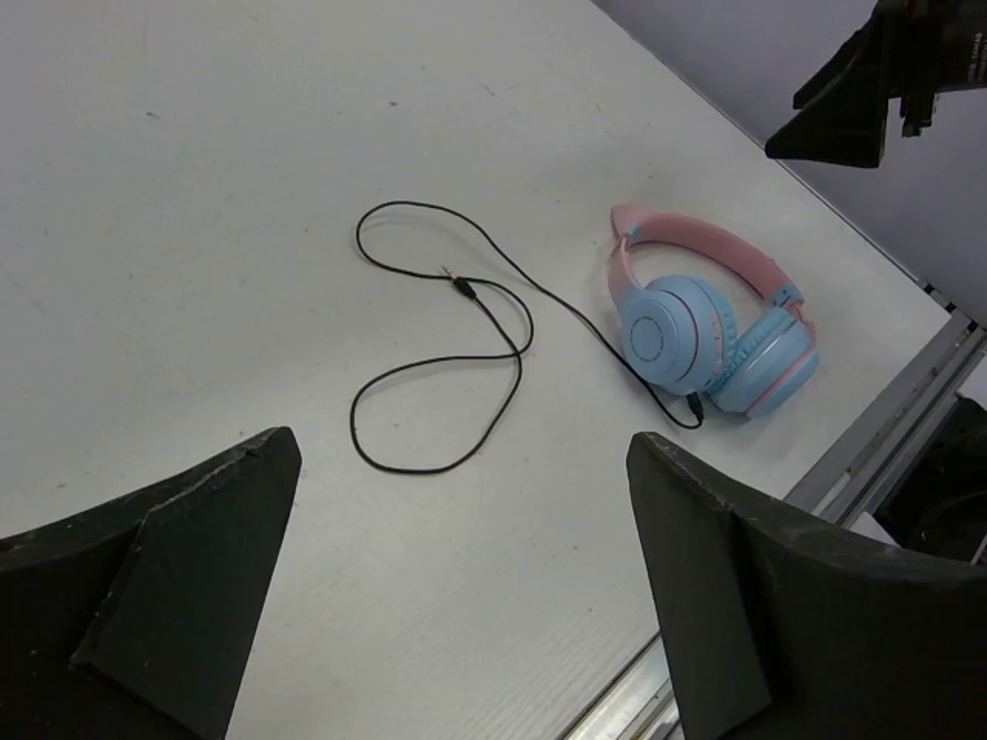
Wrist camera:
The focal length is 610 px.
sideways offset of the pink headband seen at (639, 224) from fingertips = Right: 14 centimeters.
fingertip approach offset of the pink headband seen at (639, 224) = 36 centimeters.
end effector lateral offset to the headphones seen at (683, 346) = Right: 14 centimeters.
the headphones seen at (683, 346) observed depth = 41 centimeters.
